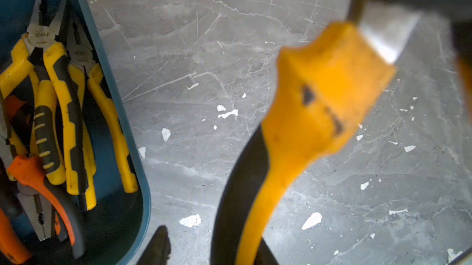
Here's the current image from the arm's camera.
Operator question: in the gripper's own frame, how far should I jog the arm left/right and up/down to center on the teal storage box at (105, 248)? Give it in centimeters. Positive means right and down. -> [-8.4, 9.9]
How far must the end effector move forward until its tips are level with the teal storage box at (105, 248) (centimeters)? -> 6.1
